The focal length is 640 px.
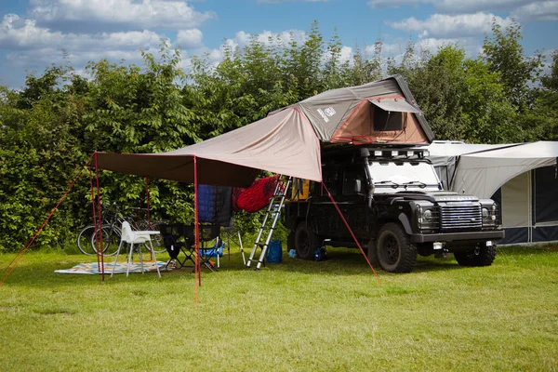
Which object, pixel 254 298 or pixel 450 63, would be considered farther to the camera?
pixel 450 63

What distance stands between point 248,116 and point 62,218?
5083mm

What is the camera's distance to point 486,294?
782 cm

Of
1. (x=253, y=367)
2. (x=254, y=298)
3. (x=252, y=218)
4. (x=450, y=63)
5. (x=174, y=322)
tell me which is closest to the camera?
(x=253, y=367)

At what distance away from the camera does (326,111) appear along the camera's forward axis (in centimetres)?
1102

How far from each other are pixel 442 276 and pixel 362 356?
477cm

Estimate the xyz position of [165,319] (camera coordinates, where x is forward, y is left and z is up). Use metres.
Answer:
(6.72, 1.20, -1.40)

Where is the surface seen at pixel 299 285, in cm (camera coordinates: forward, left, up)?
(889, -29, -139)

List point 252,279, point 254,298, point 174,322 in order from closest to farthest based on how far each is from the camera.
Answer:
point 174,322
point 254,298
point 252,279

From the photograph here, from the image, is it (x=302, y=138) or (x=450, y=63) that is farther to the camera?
(x=450, y=63)

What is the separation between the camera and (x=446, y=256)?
10.6 m

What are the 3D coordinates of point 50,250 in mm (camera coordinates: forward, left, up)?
(13711, 4891, -1385)

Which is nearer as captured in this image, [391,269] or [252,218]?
[391,269]

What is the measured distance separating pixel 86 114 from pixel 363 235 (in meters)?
7.23

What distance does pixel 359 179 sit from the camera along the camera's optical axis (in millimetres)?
10773

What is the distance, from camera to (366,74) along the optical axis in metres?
19.3

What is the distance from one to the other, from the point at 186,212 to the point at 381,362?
1018 cm

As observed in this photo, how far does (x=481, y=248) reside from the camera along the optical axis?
10539mm

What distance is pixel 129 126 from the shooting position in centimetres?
1420

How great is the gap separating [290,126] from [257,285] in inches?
116

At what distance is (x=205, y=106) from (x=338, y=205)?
224 inches

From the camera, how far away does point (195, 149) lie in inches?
397

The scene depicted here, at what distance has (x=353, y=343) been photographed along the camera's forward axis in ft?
18.1
